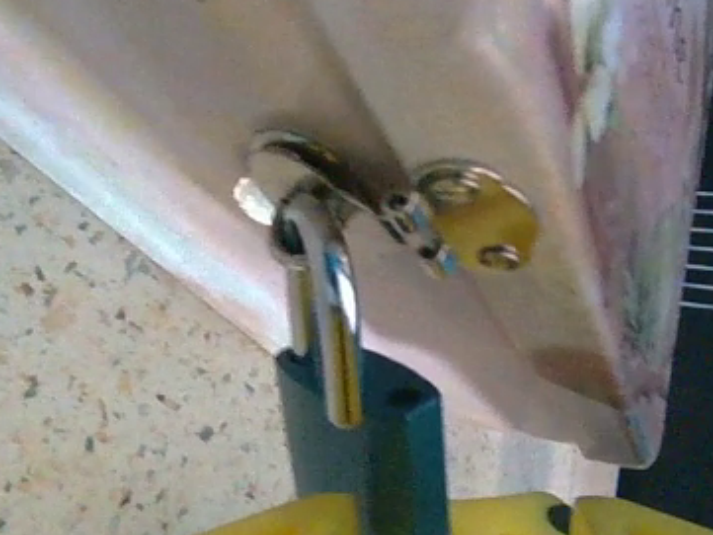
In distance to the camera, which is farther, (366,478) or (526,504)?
(526,504)

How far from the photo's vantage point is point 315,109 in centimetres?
8.1

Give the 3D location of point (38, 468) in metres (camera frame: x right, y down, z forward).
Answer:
(-0.052, 0.033, 0.133)

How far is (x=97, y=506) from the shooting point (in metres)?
0.145

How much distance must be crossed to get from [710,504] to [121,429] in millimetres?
640

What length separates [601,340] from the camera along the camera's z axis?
0.110 metres

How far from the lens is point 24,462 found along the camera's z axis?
0.428 feet

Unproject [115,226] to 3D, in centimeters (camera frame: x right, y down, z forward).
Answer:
(-4.1, -0.7, 13.9)

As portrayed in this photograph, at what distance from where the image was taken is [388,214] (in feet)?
0.280

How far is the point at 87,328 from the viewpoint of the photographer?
0.455ft

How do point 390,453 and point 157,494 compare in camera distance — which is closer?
point 390,453

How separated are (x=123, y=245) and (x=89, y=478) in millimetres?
42

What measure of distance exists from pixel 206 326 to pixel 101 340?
27 millimetres

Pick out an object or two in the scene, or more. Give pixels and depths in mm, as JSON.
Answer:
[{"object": "hasp", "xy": [463, 220], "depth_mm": 85}, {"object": "padlock", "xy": [368, 453], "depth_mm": 97}]

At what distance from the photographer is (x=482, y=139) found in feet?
0.239

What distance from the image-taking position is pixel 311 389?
10.1 cm

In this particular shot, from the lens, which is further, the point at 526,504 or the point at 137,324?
the point at 137,324
